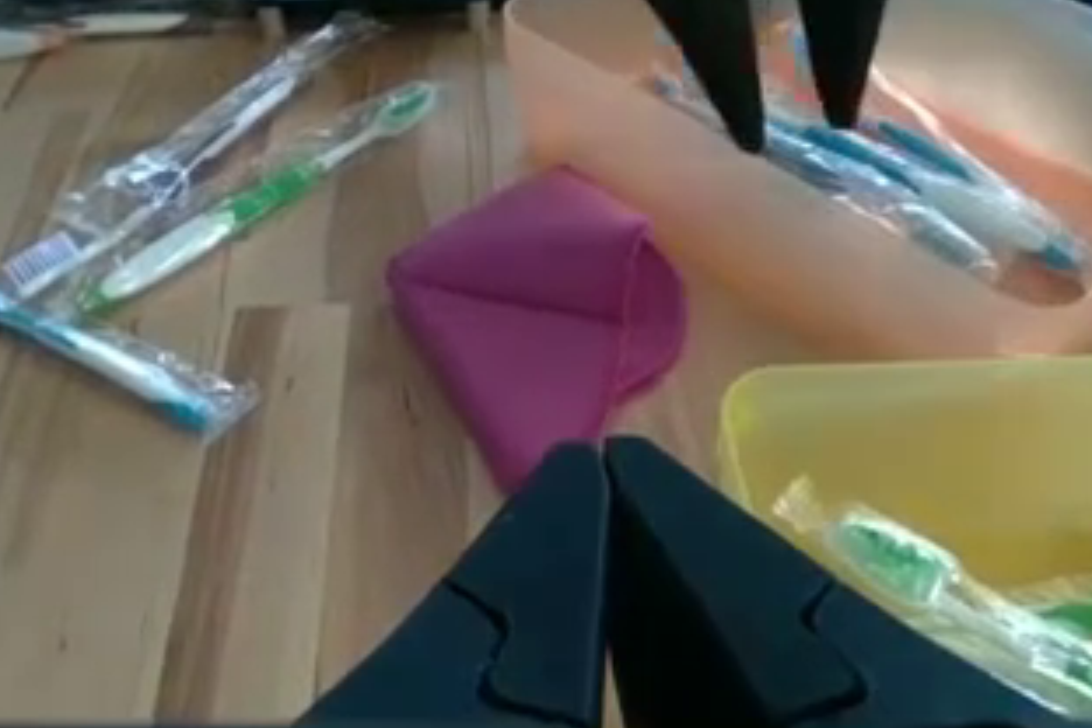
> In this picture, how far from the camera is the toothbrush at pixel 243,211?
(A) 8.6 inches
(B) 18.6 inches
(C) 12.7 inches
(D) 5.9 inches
(B) 18.6 inches
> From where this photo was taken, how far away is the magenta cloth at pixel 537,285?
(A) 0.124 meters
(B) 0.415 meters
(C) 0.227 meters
(B) 0.415 meters
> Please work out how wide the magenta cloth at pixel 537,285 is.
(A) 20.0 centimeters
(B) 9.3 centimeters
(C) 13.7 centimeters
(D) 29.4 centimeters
(B) 9.3 centimeters
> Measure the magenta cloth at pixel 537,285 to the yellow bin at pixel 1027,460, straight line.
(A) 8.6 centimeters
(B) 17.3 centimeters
(B) 17.3 centimeters
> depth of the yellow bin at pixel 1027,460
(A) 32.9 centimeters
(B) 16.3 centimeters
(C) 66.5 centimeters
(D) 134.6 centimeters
(A) 32.9 centimeters
